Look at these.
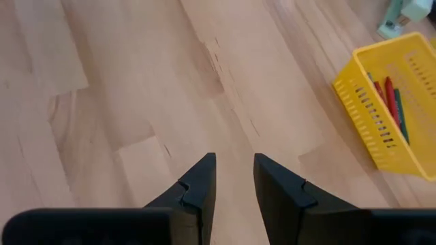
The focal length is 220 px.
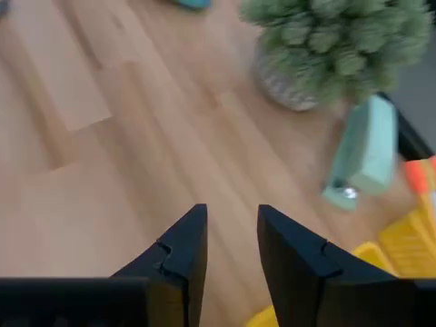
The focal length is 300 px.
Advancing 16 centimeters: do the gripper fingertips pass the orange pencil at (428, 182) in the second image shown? Yes
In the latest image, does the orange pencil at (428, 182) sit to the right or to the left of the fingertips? right
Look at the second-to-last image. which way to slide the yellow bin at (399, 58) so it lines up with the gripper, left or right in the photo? left
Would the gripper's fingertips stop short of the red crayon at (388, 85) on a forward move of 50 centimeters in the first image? No
